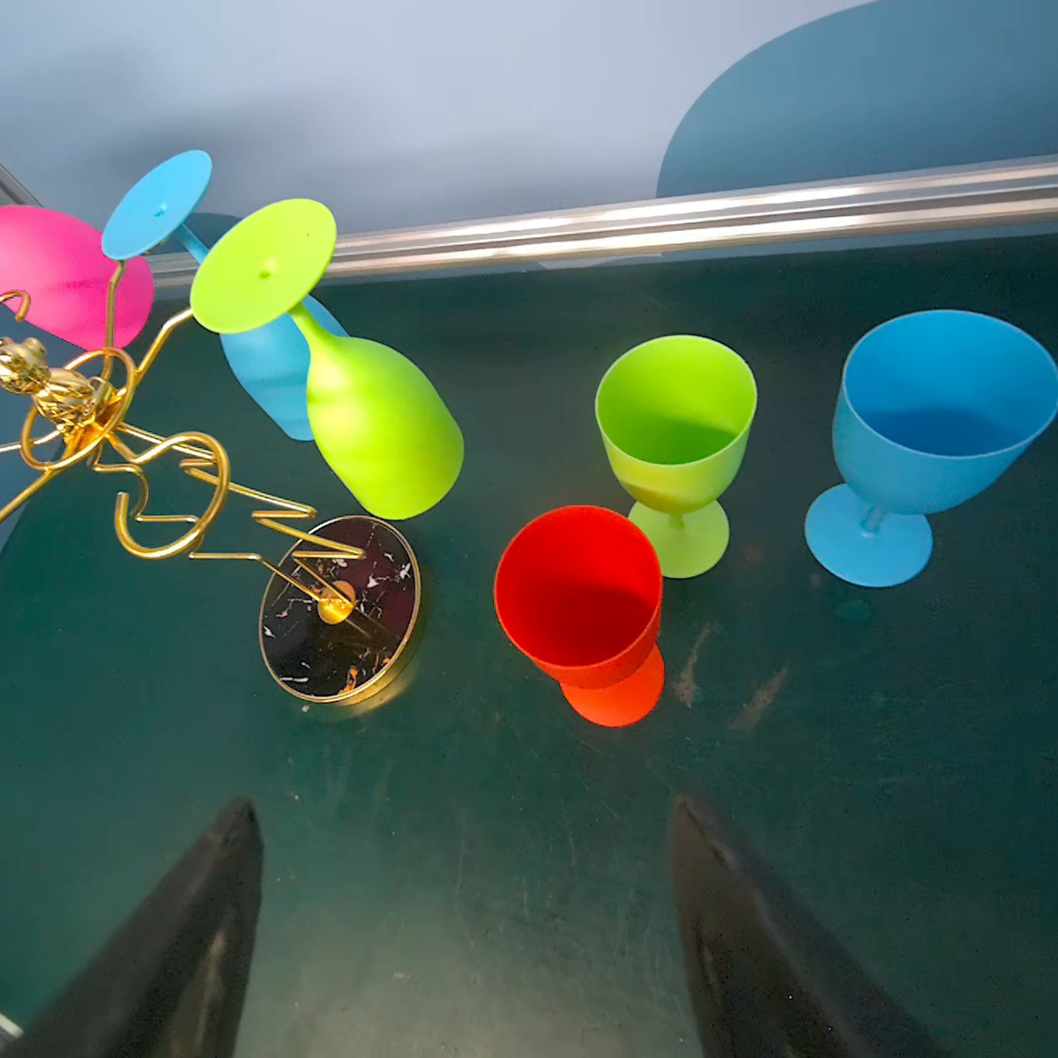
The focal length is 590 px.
(1) If the blue cup at x=949, y=383 tows the green cup at x=679, y=391 behind it, which way is the pair heading in the image, right or left?
Solution: Right.
(2) If the camera photo were rotated 360 degrees, which side of the blue cup at x=949, y=383 would the green cup at x=679, y=391 appear on: right or left?
Solution: Left.
